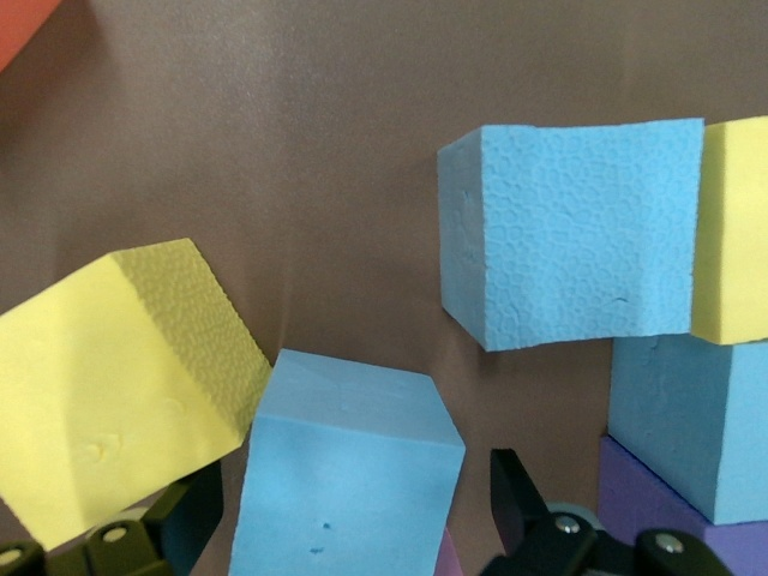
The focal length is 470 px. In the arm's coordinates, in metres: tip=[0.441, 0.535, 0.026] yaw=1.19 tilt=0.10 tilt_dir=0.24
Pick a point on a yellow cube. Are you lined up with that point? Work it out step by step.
Yellow cube: at (135, 372)
Going straight down, the gripper lands at: (356, 458)
Gap right in the picture ~ -0.054 m
Gap up in the picture ~ 0.047 m
Picture right, in the arm's axes = (cos(yaw), sin(yaw)) = (cos(1.19), sin(1.19)) = (0.372, 0.928)
Picture up, in the arm's axes = (-sin(yaw), cos(yaw)) = (-0.928, 0.372)
Move = gap right * picture right + gap up * picture up = -0.054 * (0.372, 0.928) + 0.047 * (-0.928, 0.372) = (-0.064, -0.033) m
Target = tip + move = (0.441, 0.535) + (-0.064, -0.033) = (0.377, 0.502) m
Length of the move = sqrt((-0.064)**2 + (-0.033)**2) = 0.072 m
Lined up (within 0.02 m)? 0.072 >= 0.02, so no
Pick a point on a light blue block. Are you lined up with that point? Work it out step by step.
Light blue block: at (355, 456)
Going straight down, the gripper lands at: (356, 458)
Gap right in the picture ~ 0.001 m
Gap up in the picture ~ 0.020 m
Picture right, in the arm's axes = (cos(yaw), sin(yaw)) = (cos(1.19), sin(1.19)) = (0.372, 0.928)
Picture up, in the arm's axes = (-sin(yaw), cos(yaw)) = (-0.928, 0.372)
Move = gap right * picture right + gap up * picture up = 0.001 * (0.372, 0.928) + 0.020 * (-0.928, 0.372) = (-0.018, 0.008) m
Target = tip + move = (0.441, 0.535) + (-0.018, 0.008) = (0.423, 0.543) m
Length of the move = sqrt((-0.018)**2 + 0.008**2) = 0.01970 m
Lined up (within 0.02 m)? 0.01970 < 0.02, so yes
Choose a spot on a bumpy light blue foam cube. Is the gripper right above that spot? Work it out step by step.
Bumpy light blue foam cube: at (689, 396)
Going straight down, the gripper lands at: (356, 458)
Gap right in the picture ~ 0.111 m
Gap up in the picture ~ 0.024 m
Picture right, in the arm's axes = (cos(yaw), sin(yaw)) = (cos(1.19), sin(1.19)) = (0.372, 0.928)
Picture up, in the arm's axes = (-sin(yaw), cos(yaw)) = (-0.928, 0.372)
Move = gap right * picture right + gap up * picture up = 0.111 * (0.372, 0.928) + 0.024 * (-0.928, 0.372) = (0.019, 0.112) m
Target = tip + move = (0.441, 0.535) + (0.019, 0.112) = (0.460, 0.647) m
Length of the move = sqrt(0.019**2 + 0.112**2) = 0.114 m
Lined up (within 0.02 m)? 0.114 >= 0.02, so no
